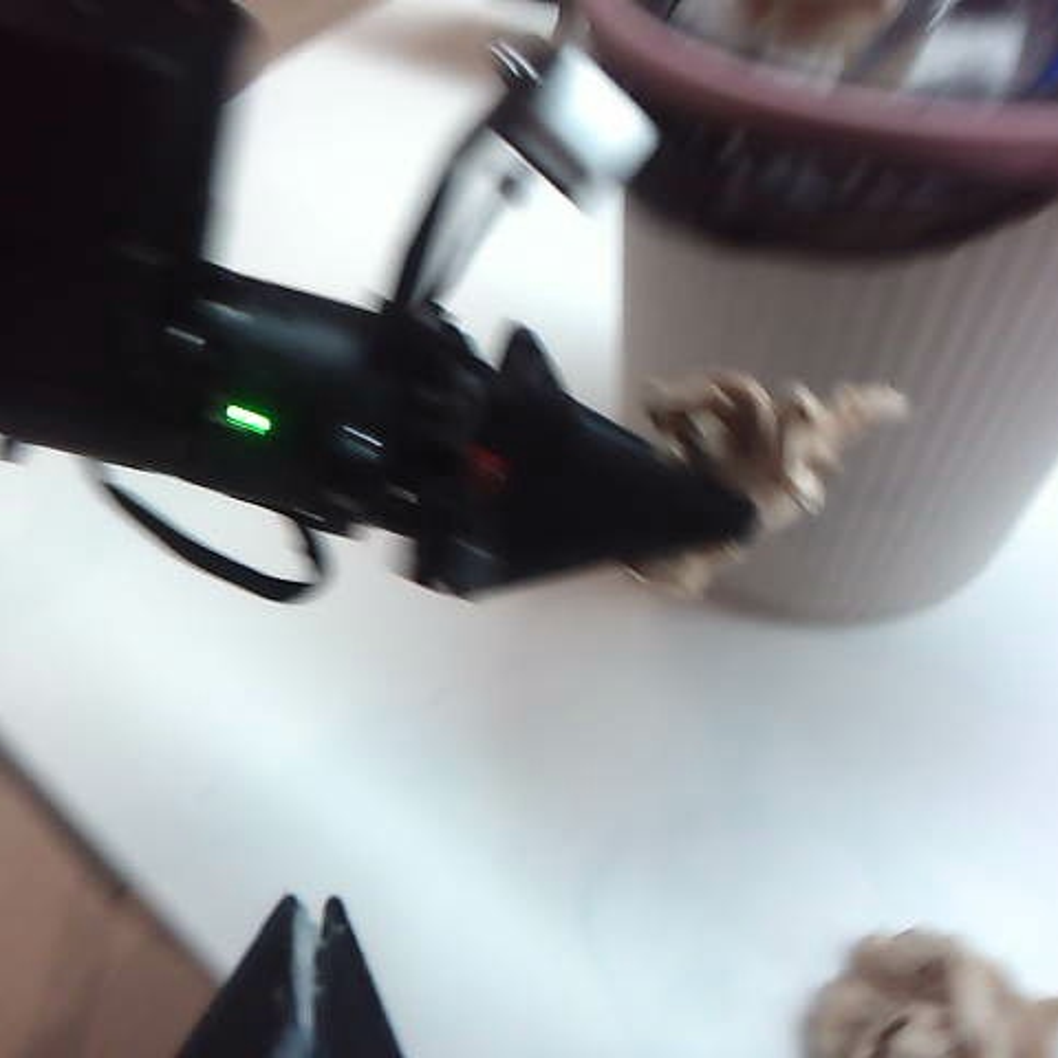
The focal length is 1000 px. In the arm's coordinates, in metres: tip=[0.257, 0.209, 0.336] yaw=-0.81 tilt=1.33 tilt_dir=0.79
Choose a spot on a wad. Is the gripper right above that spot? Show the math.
Wad: pixel (937, 1006)
Spot straight below the gripper: below the image
Offset right in the image ≈ 0.153 m
Offset up in the image ≈ 0.085 m
Image right, in the arm's axes = (cos(yaw), sin(yaw)) = (cos(-0.81), sin(-0.81)) = (0.689, -0.724)
Image up, in the arm's axes = (-sin(yaw), cos(yaw)) = (0.724, 0.689)
Move = offset right × image right + offset up × image up = 0.153 × (0.689, -0.724) + 0.085 × (0.724, 0.689) = (0.167, -0.052) m
New position = tip + move = (0.257, 0.209) + (0.167, -0.052) = (0.424, 0.157) m
Length of the move = √(0.167² + (-0.052)²) = 0.175 m
Lined up (within 0.02 m)? 0.175 ≥ 0.02, so no
